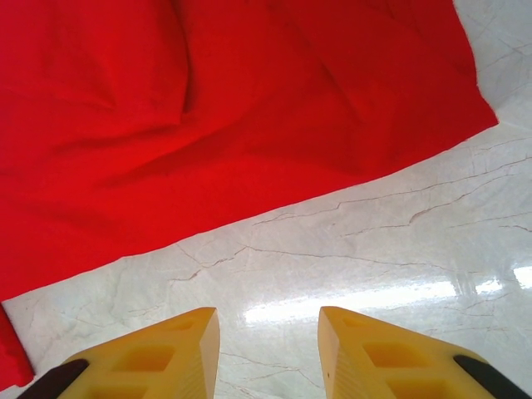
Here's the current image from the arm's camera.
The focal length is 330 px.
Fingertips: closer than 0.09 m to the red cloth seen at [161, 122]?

No.

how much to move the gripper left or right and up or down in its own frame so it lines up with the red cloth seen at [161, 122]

Left: 0.058 m and up: 0.031 m.

